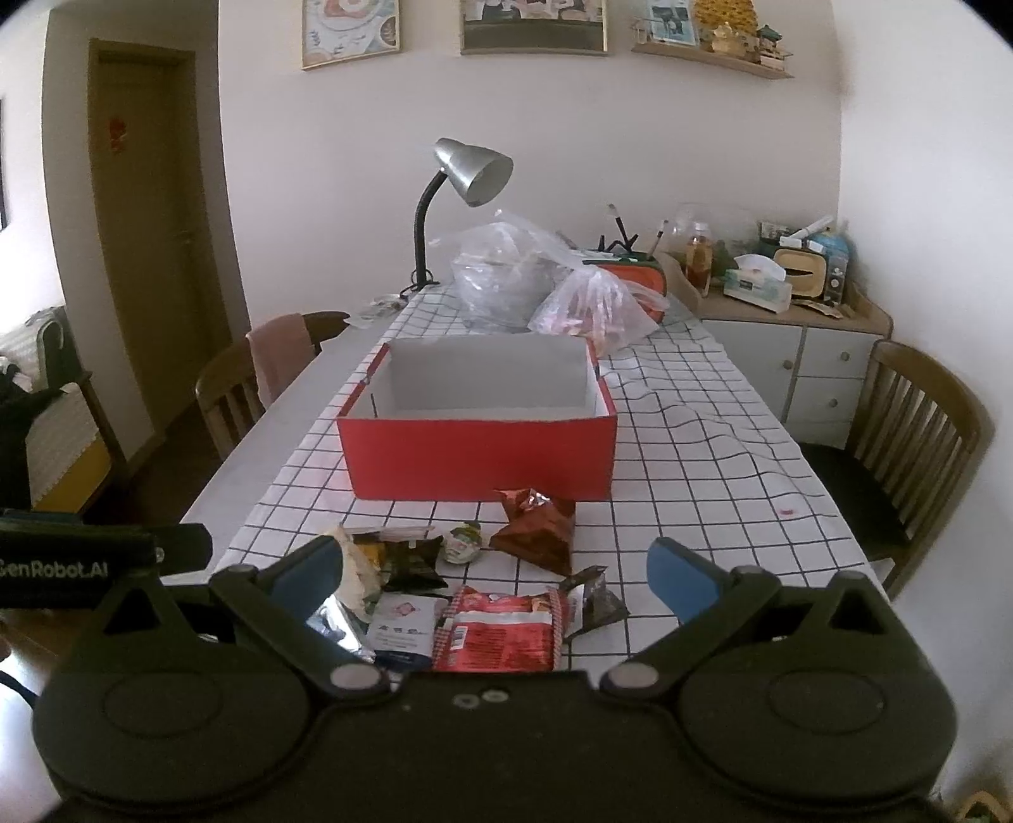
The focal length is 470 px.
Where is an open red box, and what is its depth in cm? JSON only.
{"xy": [477, 454], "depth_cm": 46.5}
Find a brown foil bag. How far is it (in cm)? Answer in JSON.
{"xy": [538, 528], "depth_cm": 40.6}
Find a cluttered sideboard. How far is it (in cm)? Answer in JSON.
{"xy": [751, 354], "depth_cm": 98.6}
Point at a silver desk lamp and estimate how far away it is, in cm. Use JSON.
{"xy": [471, 171], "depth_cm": 85.9}
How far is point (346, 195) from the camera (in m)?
1.159
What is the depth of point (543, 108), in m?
1.019
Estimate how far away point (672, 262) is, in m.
1.084
